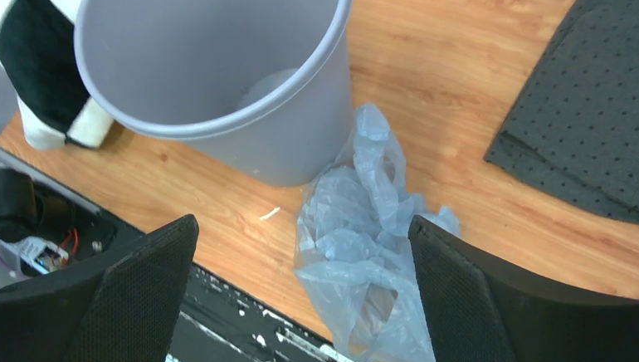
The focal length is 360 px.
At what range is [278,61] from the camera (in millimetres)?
546

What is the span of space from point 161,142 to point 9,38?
239 mm

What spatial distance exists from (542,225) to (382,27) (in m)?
0.364

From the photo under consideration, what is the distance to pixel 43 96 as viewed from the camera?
1.644 feet

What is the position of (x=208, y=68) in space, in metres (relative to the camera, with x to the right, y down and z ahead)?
(-0.148, -0.150, 0.471)

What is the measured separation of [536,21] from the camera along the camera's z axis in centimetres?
51.2

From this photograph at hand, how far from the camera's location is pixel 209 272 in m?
0.512

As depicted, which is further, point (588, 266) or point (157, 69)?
point (588, 266)

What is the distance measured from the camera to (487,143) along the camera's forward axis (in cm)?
48.2

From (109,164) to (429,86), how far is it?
529mm

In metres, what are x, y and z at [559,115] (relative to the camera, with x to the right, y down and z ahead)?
(0.305, -0.083, 0.450)

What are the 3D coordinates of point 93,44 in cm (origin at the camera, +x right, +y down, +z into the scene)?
(-20.1, -12.1, 31.1)

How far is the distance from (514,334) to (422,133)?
1.491 feet

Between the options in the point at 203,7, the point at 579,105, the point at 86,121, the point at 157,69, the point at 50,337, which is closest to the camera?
the point at 50,337

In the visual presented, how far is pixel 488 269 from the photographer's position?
0.089 m

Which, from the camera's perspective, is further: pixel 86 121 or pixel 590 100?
pixel 86 121

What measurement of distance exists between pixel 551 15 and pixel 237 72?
1.520 feet

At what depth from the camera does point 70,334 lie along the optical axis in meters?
0.073

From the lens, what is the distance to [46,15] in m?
0.475

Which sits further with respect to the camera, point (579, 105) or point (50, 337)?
point (579, 105)

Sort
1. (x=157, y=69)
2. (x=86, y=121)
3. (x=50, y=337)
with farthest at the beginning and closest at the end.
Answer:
(x=86, y=121) → (x=157, y=69) → (x=50, y=337)

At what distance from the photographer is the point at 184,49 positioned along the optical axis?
42.0 centimetres

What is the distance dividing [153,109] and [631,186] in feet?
1.757
